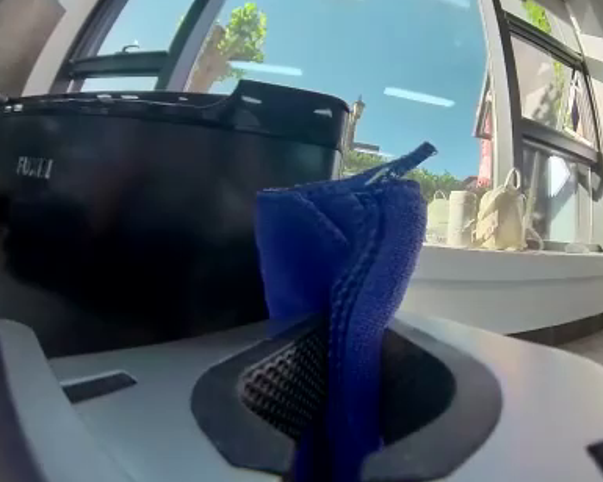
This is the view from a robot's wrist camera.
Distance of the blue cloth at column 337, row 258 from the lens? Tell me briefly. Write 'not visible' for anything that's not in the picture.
Maybe 9.5cm.
